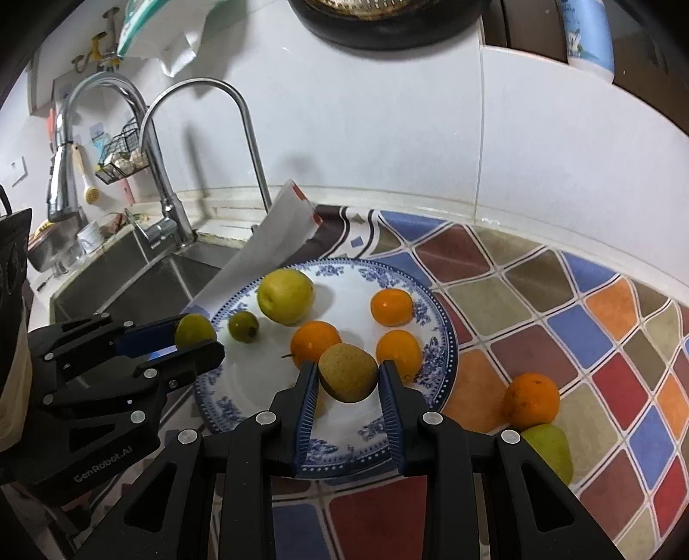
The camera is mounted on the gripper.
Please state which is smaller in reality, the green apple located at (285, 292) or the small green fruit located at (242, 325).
The small green fruit.
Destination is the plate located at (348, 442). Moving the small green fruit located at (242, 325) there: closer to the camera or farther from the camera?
Closer.
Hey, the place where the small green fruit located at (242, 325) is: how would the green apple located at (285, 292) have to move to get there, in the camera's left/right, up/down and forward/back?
4.0 cm to the left, then 2.8 cm down, then 0.3 cm forward.
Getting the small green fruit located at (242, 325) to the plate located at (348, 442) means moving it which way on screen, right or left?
Right.
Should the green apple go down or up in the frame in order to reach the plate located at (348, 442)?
Down.
